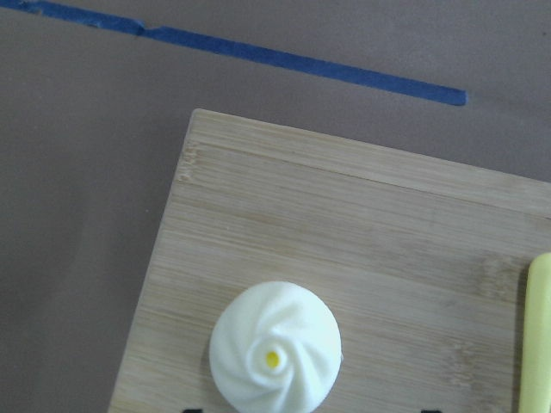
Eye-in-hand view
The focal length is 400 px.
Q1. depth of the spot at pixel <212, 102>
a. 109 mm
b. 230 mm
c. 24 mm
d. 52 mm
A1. b

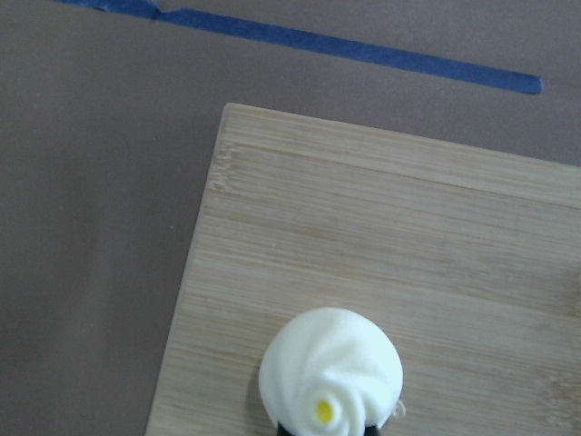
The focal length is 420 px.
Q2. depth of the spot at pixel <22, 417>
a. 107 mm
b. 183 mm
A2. b

